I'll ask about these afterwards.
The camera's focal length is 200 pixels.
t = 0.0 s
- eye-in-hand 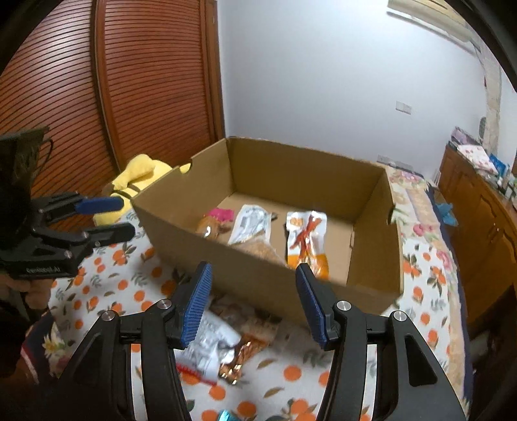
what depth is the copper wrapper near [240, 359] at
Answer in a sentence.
The distance from the camera to the copper wrapper near [240, 359] is 6.8 inches.
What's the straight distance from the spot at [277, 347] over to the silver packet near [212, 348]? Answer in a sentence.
Measured point to point, the spot at [277, 347] and the silver packet near [212, 348] are 3.0 inches apart.
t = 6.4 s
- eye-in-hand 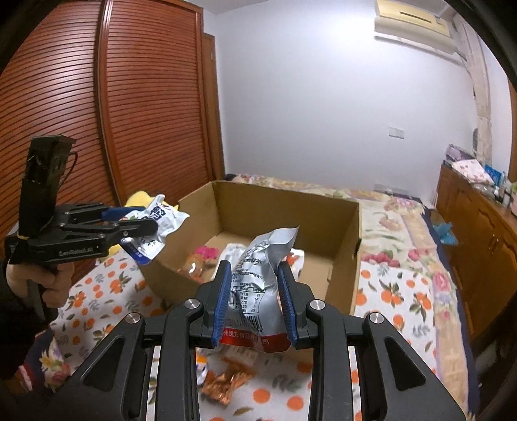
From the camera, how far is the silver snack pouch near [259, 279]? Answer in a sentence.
Relative to the camera, the silver snack pouch near [259, 279] sits at a depth of 4.1 inches.
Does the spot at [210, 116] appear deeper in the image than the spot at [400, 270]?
Yes
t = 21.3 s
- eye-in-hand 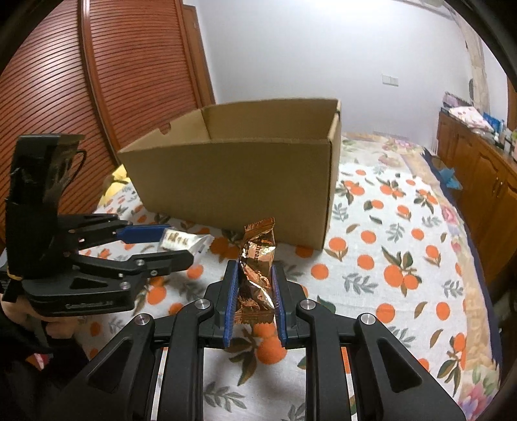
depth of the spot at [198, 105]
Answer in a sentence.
The distance between the lens and the spot at [198, 105] is 46.0 inches.
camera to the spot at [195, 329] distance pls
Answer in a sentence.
Measured from the camera, the spot at [195, 329] is 2.4 inches away.
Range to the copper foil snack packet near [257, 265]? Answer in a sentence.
From where the picture was taken, the copper foil snack packet near [257, 265] is about 4.5 inches away.
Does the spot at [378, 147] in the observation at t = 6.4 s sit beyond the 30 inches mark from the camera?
Yes
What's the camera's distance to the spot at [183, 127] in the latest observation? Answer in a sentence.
The estimated depth of the spot at [183, 127] in the latest observation from the camera is 14.4 inches.
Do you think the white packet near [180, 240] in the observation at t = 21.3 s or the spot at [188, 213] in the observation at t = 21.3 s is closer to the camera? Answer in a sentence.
Looking at the white packet near [180, 240] in the observation at t = 21.3 s and the spot at [188, 213] in the observation at t = 21.3 s, what sits nearer the lens is the white packet near [180, 240] in the observation at t = 21.3 s.
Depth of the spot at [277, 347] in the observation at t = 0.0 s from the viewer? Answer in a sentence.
The spot at [277, 347] in the observation at t = 0.0 s is at a depth of 7.6 inches.
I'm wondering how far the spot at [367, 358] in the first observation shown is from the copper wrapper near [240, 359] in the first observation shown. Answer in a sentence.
The straight-line distance between the copper wrapper near [240, 359] in the first observation shown and the spot at [367, 358] in the first observation shown is 6.1 inches.
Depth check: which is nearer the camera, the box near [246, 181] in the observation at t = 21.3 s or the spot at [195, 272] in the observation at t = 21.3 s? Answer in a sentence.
When the box near [246, 181] in the observation at t = 21.3 s and the spot at [195, 272] in the observation at t = 21.3 s are compared by distance to the camera, the closer is the box near [246, 181] in the observation at t = 21.3 s.
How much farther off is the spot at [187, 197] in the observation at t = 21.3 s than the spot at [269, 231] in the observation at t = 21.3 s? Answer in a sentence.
How much farther the spot at [187, 197] in the observation at t = 21.3 s is than the spot at [269, 231] in the observation at t = 21.3 s from the camera: 4.3 inches.
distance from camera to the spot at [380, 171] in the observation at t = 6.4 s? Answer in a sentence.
The depth of the spot at [380, 171] in the observation at t = 6.4 s is 66.7 inches.
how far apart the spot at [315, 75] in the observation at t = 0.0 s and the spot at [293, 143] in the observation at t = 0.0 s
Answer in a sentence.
distance from the spot at [315, 75] in the observation at t = 0.0 s to the spot at [293, 143] in the observation at t = 0.0 s is roughly 31.6 inches
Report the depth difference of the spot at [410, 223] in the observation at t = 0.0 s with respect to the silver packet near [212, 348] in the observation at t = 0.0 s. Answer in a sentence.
The difference in camera distance, the spot at [410, 223] in the observation at t = 0.0 s minus the silver packet near [212, 348] in the observation at t = 0.0 s, is 21.2 inches.
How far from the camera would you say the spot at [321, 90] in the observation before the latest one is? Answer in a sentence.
Relative to the camera, the spot at [321, 90] in the observation before the latest one sits at a depth of 61.5 inches.
